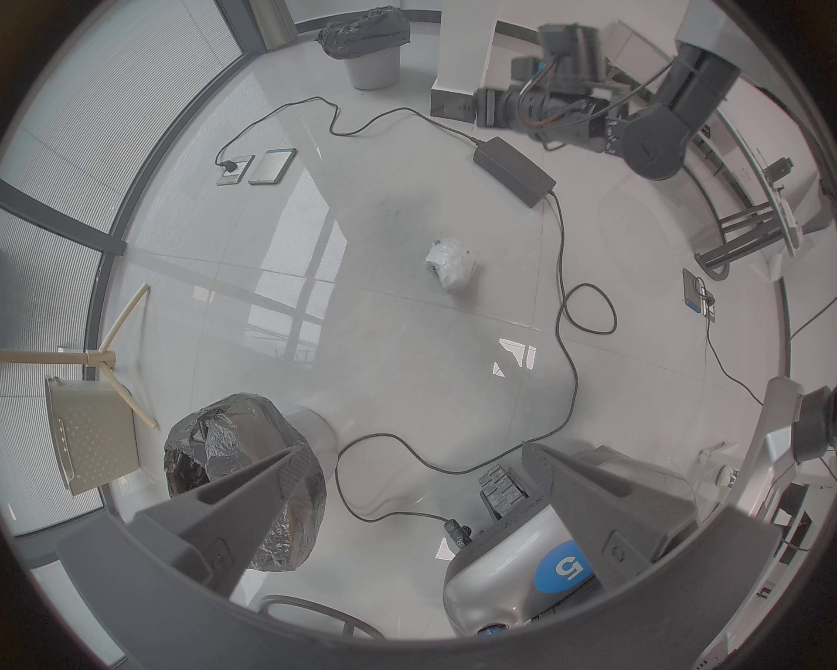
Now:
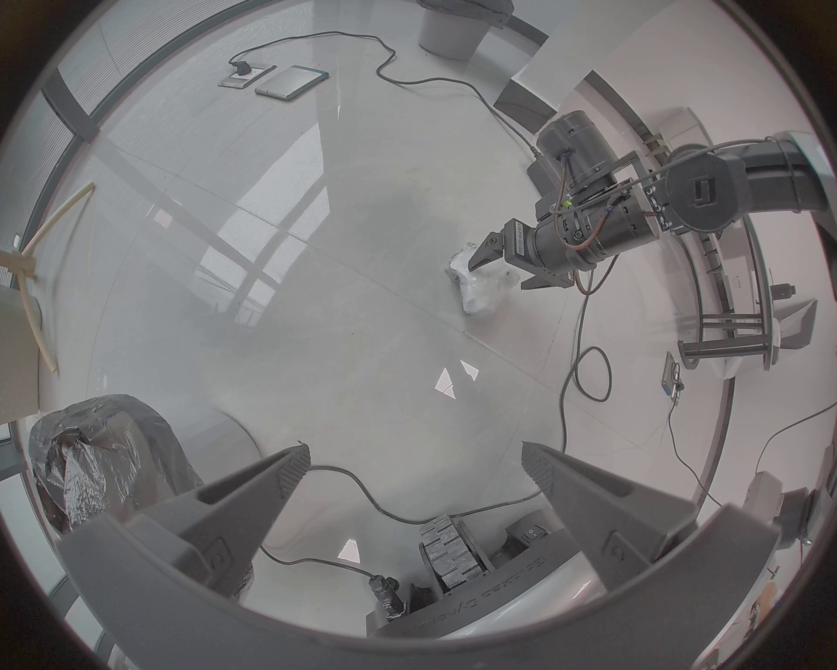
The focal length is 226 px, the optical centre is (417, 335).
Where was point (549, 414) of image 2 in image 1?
[552, 355]
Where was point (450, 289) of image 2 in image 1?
[433, 279]
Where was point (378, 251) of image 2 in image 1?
[375, 271]
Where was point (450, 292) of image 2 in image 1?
[434, 280]
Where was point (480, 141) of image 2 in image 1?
[427, 154]
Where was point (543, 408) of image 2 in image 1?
[544, 351]
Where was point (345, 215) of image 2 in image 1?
[346, 254]
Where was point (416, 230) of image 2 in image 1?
[397, 247]
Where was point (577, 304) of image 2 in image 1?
[553, 254]
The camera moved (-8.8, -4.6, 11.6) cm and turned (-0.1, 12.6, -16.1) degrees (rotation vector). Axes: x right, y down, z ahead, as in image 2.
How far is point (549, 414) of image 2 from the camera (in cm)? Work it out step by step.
In image 1: (552, 355)
Lens distortion: too large to triangulate
Depth by eye ≈ 39.4 cm
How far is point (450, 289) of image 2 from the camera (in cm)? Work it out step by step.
In image 1: (433, 279)
Lens distortion: small
With the camera's turn undone = (433, 279) rotated by (0.1, -12.6, 16.1) degrees = (399, 278)
Parallax in x = 399 − 450 = -51 px
Pixels from centre = 399 − 417 = -18 px
Depth = (focal length × move right − pixels from centre × move ahead) / parallax = (226 × (-8.8) − (-18) × 11.6) / (-51) = (-1988.8 − (-208.8)) / (-51) = -1780 / (-51) = 34.9 cm
